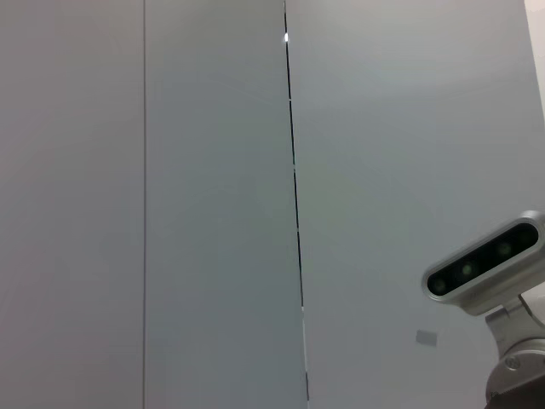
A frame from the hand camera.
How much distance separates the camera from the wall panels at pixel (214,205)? Approx. 26.8 in.
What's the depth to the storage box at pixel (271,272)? No storage box in view, so I can't say.
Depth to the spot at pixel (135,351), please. Approx. 21.0 in.
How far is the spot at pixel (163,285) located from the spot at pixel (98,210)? Approx. 4.7 in.
